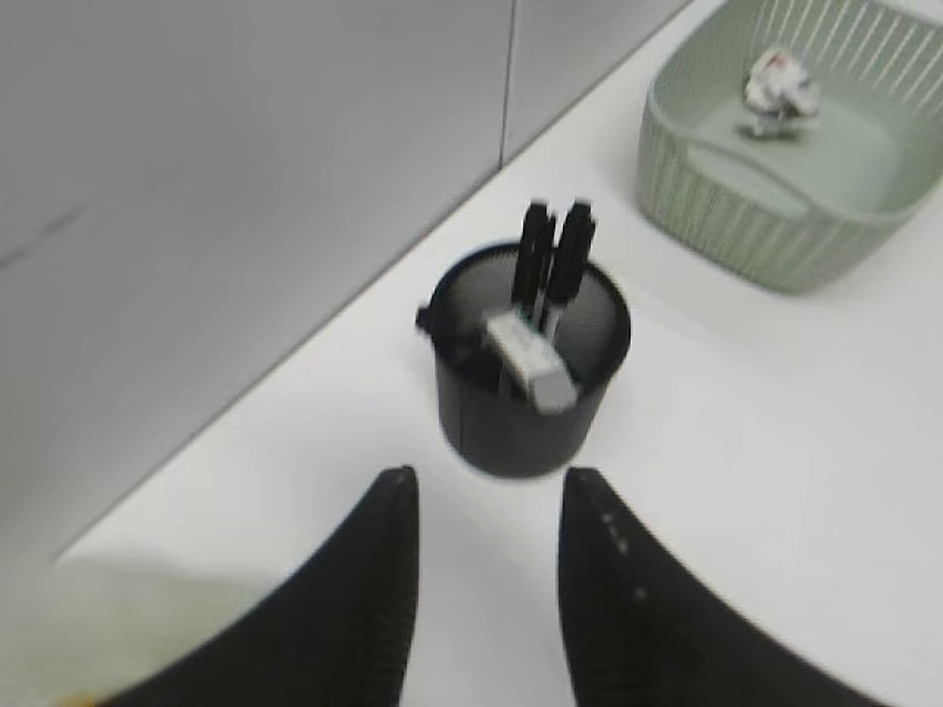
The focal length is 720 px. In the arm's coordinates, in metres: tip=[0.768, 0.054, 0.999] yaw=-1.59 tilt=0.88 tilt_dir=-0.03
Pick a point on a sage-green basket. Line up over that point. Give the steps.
Sage-green basket: at (787, 231)
Going straight down, the gripper lands at: (466, 667)
Error right in the image ≈ 0.155 m
Error up in the image ≈ 0.195 m
Image right, in the arm's axes = (cos(yaw), sin(yaw)) = (cos(-1.59), sin(-1.59)) = (-0.019, -1.000)
Image up, in the arm's axes = (-sin(yaw), cos(yaw)) = (1.000, -0.019)
Move = error right × image right + error up × image up = 0.155 × (-0.019, -1.000) + 0.195 × (1.000, -0.019) = (0.192, -0.159) m
New position = tip + move = (0.768, 0.054) + (0.192, -0.159) = (0.960, -0.105) m
Distance to move = √(0.192² + (-0.159)²) = 0.249 m
Already lined up (within 0.02 m)? 0.249 ≥ 0.02, so no
